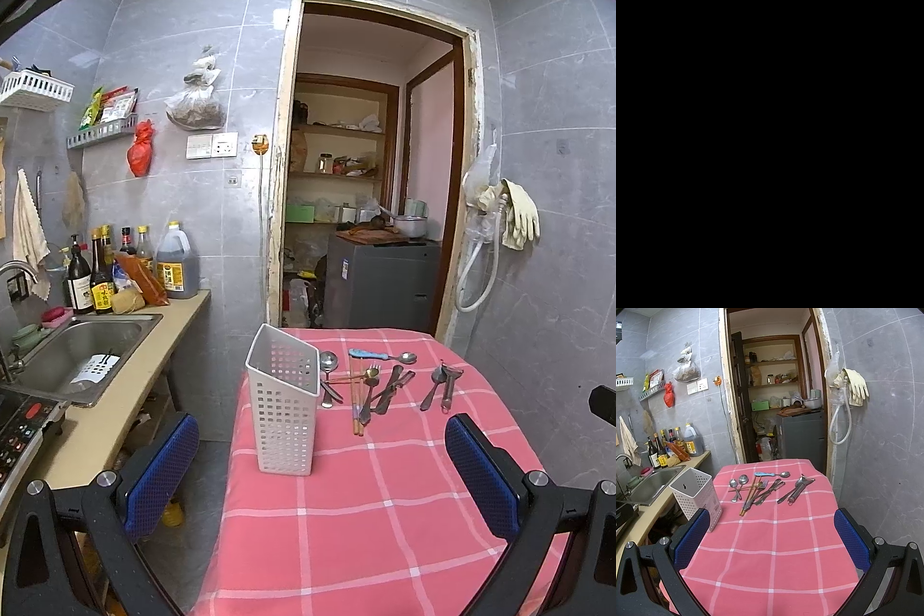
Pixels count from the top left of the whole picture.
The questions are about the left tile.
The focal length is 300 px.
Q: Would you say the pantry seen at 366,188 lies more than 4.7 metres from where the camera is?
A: No.
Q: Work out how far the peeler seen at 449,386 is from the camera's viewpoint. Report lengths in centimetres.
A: ~50 centimetres.
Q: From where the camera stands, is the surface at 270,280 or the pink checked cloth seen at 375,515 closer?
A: The pink checked cloth seen at 375,515.
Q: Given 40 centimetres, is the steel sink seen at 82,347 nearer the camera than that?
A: No.
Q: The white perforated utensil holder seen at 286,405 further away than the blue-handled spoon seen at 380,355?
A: No.
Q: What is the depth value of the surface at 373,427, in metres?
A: ~0.43 metres.
